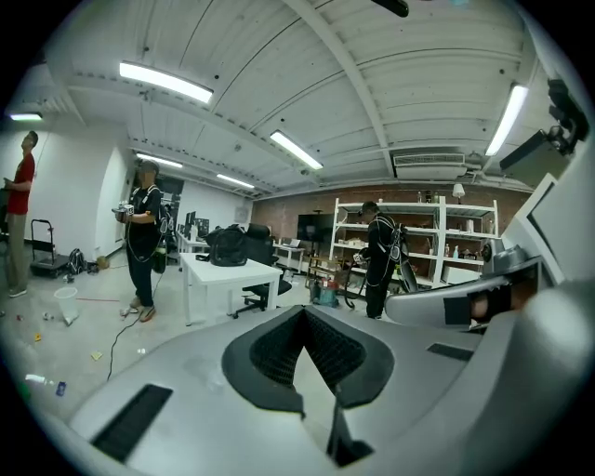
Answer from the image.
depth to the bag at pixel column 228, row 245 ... 0.99 metres
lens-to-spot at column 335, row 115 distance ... 1.65 metres
